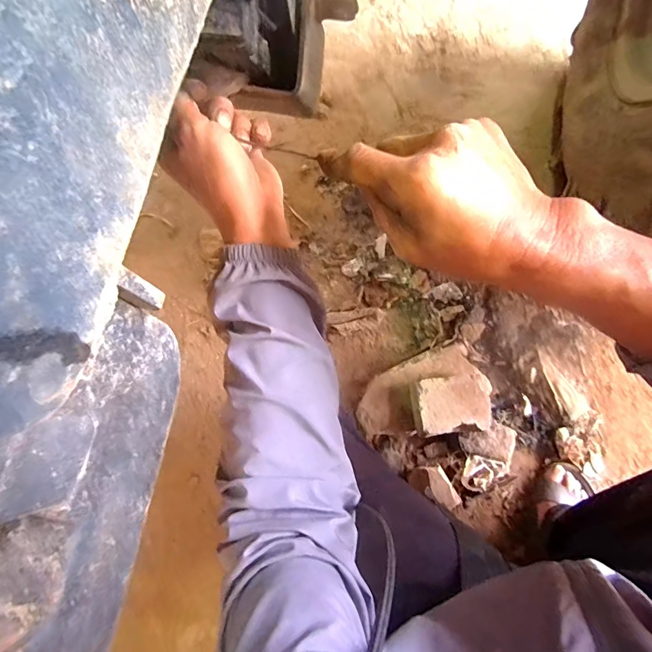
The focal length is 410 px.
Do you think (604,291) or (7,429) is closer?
(7,429)

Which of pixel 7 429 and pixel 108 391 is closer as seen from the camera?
pixel 7 429

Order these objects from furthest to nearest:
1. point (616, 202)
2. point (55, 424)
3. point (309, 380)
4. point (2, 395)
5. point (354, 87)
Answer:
point (354, 87) → point (616, 202) → point (309, 380) → point (55, 424) → point (2, 395)

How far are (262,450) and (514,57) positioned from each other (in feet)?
4.053

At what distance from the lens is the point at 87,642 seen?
0.667ft

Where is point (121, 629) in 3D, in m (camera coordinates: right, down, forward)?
(-0.343, 0.510, 0.685)

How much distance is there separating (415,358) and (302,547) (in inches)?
22.09

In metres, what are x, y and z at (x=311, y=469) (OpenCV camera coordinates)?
(-0.011, 0.107, 0.305)

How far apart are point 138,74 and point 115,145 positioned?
0.020 meters

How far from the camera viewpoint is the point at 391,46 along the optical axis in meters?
1.076

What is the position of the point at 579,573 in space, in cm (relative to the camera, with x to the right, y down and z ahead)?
(18.7, 18.2, 30.0)

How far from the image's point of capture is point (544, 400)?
0.800 meters

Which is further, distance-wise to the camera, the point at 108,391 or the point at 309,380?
the point at 309,380

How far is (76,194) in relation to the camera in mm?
89

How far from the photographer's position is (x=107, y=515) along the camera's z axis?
20.2 centimetres

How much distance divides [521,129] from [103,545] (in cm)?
120.2

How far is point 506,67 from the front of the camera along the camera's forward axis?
1.068m

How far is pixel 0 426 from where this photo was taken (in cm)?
8.0

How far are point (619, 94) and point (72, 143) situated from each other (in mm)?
947

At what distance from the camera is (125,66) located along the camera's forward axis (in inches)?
3.82

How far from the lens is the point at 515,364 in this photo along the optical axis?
82.1cm

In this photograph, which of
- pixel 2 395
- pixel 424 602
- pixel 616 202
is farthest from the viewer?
pixel 616 202

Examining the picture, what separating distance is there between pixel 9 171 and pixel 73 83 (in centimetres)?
2.5
